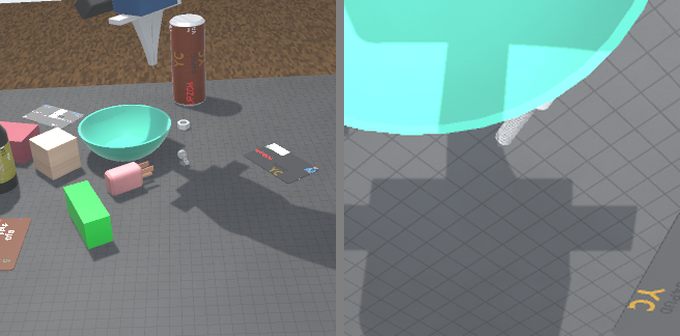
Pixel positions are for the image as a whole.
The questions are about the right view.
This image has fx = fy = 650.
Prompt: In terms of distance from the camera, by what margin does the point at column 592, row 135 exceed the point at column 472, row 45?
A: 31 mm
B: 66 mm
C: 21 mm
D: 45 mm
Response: D

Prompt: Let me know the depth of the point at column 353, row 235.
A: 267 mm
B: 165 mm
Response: A

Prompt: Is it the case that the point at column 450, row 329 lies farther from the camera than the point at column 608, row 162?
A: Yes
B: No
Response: A

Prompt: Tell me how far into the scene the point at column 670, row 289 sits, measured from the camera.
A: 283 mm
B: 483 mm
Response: A

